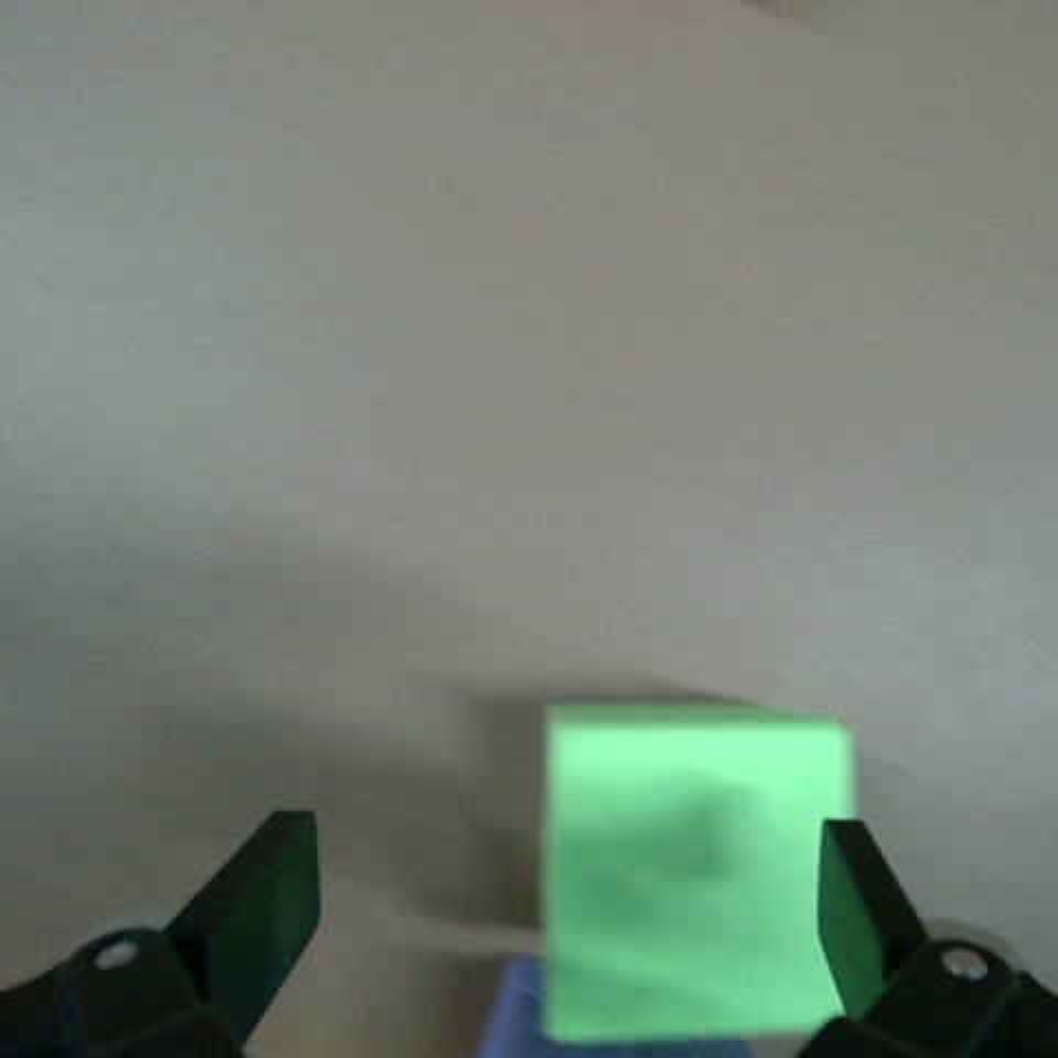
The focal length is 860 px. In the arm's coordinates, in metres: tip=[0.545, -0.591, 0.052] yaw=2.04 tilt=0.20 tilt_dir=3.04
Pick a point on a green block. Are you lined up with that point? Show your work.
Green block: at (688, 810)
Going straight down, the gripper lands at: (569, 852)
Error right in the picture: about 0.025 m
Error up in the picture: about 0.007 m
Picture right, in the arm's axes = (cos(yaw), sin(yaw)) = (cos(2.04), sin(2.04)) = (-0.452, 0.892)
Picture up, in the arm's axes = (-sin(yaw), cos(yaw)) = (-0.892, -0.452)
Move = error right * picture right + error up * picture up = 0.025 * (-0.452, 0.892) + 0.007 * (-0.892, -0.452) = (-0.018, 0.019) m
Target = tip + move = (0.545, -0.591) + (-0.018, 0.019) = (0.527, -0.572) m
Distance to move = sqrt((-0.018)^2 + 0.019^2) = 0.026 m
Lined up (within 0.02 m)? 0.026 >= 0.02, so no
